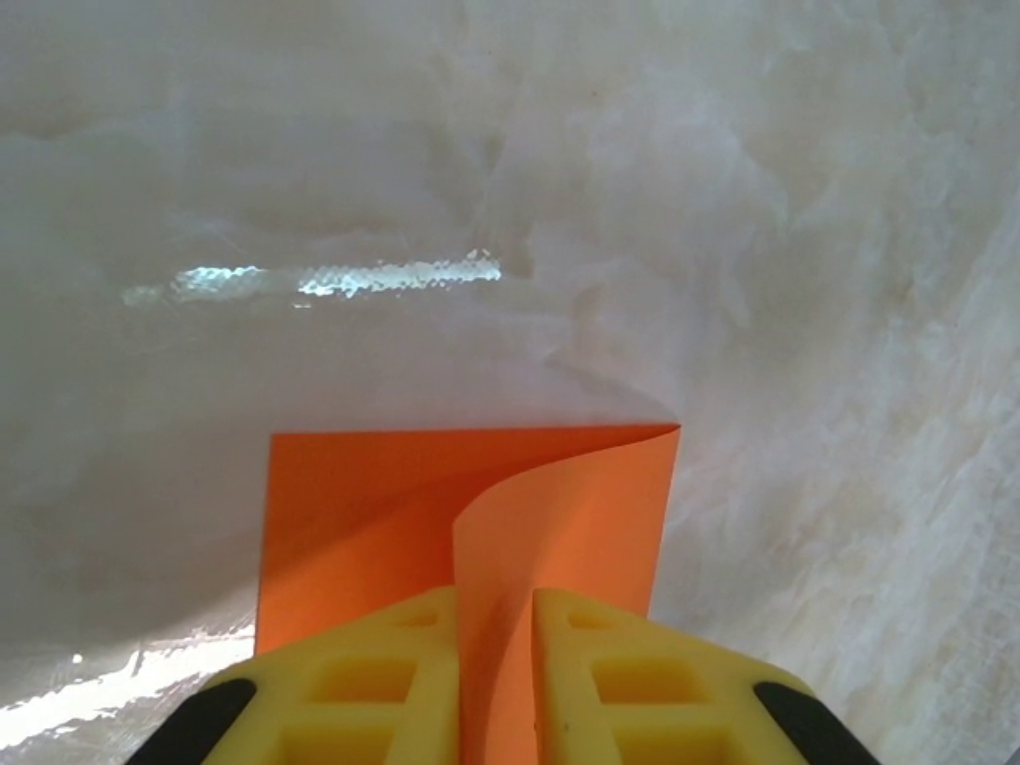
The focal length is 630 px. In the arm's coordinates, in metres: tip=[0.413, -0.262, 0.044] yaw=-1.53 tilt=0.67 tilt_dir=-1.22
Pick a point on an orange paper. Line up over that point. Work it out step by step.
Orange paper: at (359, 510)
Spot straight below the gripper: (415, 544)
Error right in the picture ~ -0.011 m
Error up in the picture ~ 0.009 m
Picture right, in the arm's axes = (cos(yaw), sin(yaw)) = (cos(-1.53), sin(-1.53)) = (0.041, -0.999)
Picture up, in the arm's axes = (-sin(yaw), cos(yaw)) = (0.999, 0.041)
Move = error right * picture right + error up * picture up = -0.011 * (0.041, -0.999) + 0.009 * (0.999, 0.041) = (0.009, 0.011) m
Goal = tip + move = (0.413, -0.262) + (0.009, 0.011) = (0.422, -0.251) m
Distance to move = sqrt(0.009**2 + 0.011**2) = 0.014 m
Lined up already (within 0.02 m)? 0.014 < 0.02, so yes
